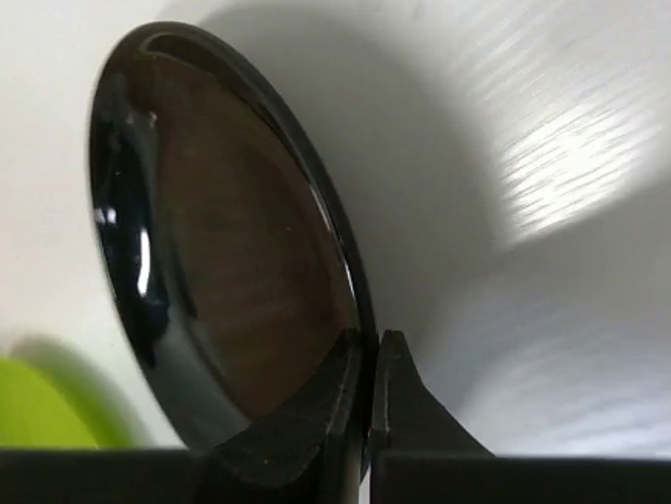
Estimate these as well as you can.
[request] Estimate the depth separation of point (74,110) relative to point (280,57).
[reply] around 2.6 inches
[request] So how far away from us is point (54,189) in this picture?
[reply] around 10.6 inches
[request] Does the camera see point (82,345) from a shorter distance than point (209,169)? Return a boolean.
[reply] false
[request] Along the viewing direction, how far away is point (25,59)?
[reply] around 10.1 inches
